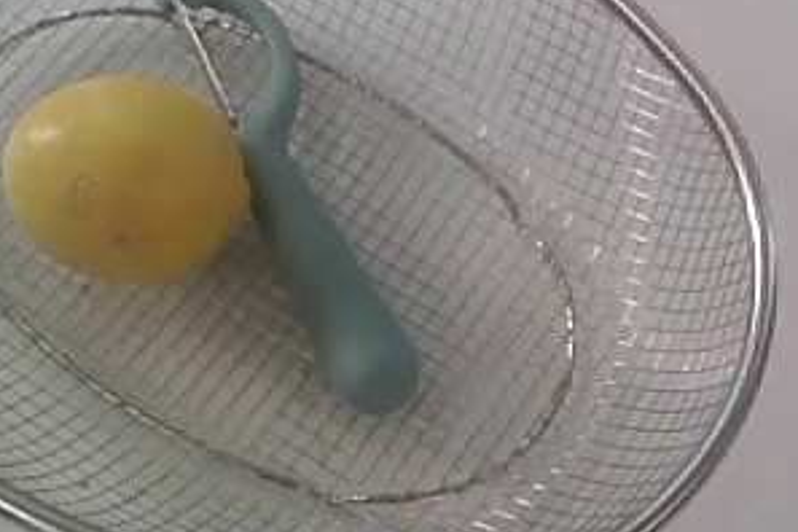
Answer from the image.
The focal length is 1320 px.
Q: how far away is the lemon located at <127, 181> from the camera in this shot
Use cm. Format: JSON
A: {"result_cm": 34.8}
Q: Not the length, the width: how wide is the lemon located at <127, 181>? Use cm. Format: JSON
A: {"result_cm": 6.3}
